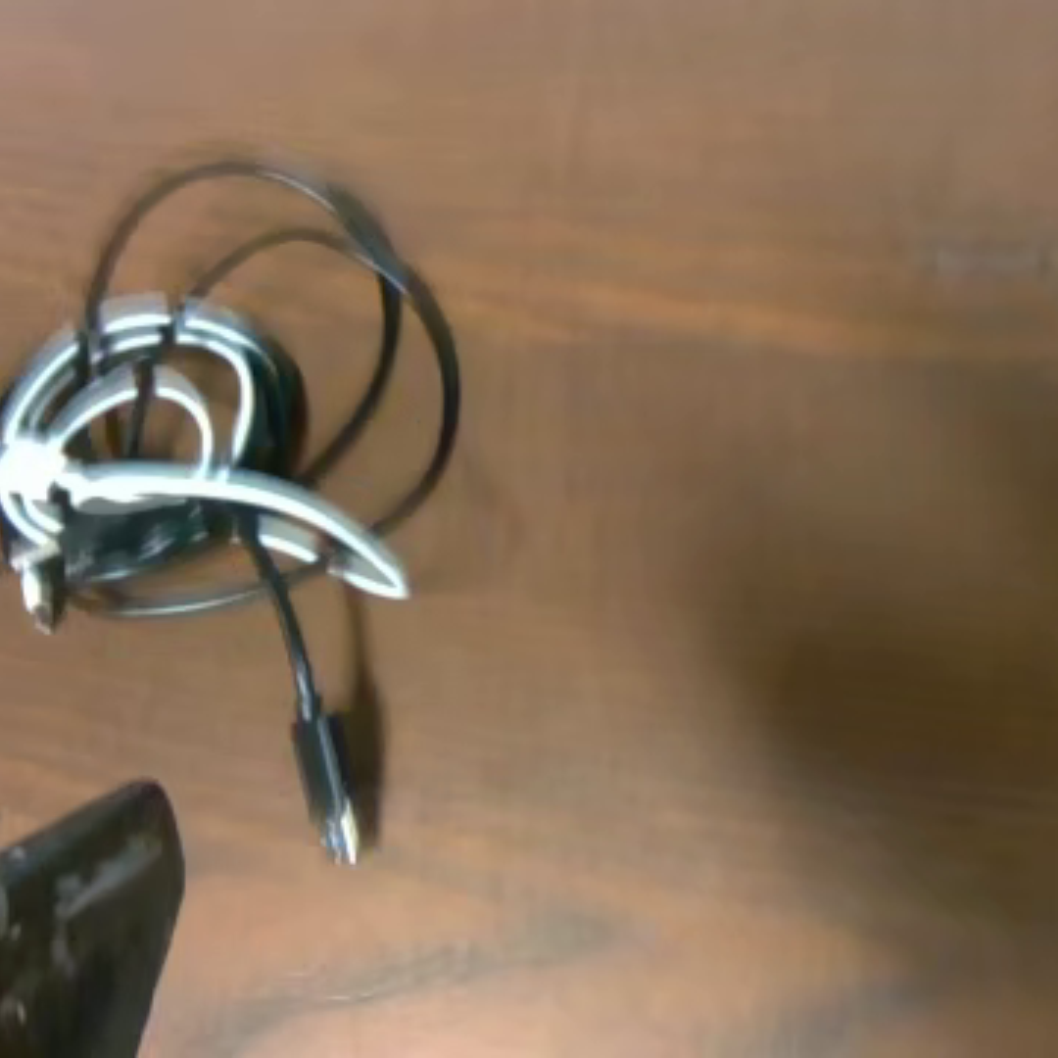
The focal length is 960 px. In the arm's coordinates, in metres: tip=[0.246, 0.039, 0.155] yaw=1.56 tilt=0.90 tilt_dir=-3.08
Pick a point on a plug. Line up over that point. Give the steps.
Plug: pixel (318, 736)
Spot straight below the gripper: (703, 954)
Offset right in the picture: about -0.102 m
Offset up in the picture: about 0.052 m
Picture right, in the arm's axes = (cos(yaw), sin(yaw)) = (cos(1.56), sin(1.56)) = (0.011, 1.000)
Picture up, in the arm's axes = (-sin(yaw), cos(yaw)) = (-1.000, 0.011)
Move = offset right * picture right + offset up * picture up = -0.102 * (0.011, 1.000) + 0.052 * (-1.000, 0.011) = (-0.053, -0.101) m
Target = tip + move = (0.246, 0.039) + (-0.053, -0.101) = (0.193, -0.062) m
Distance to move = sqrt((-0.053)^2 + (-0.101)^2) = 0.114 m
Already lined up (within 0.02 m)? 0.114 >= 0.02, so no
